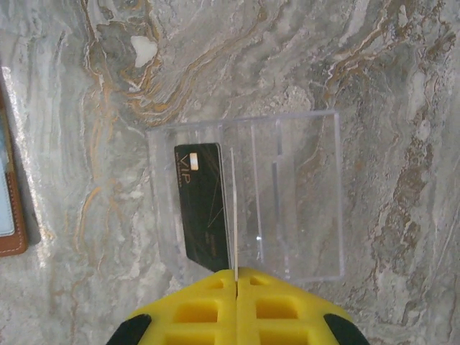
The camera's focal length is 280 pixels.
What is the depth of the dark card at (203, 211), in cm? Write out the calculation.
Actual span: about 8.5 cm
Edges: (196, 143), (209, 269)
Span in pixels = sqrt((209 - 196)^2 + (269 - 143)^2) = 127 px
Distance = focal length * actual span / span in pixels = 280 * 8.5 / 127 = 18.7 cm
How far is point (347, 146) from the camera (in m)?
0.23
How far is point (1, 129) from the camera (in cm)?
19.3
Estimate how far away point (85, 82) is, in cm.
19.7
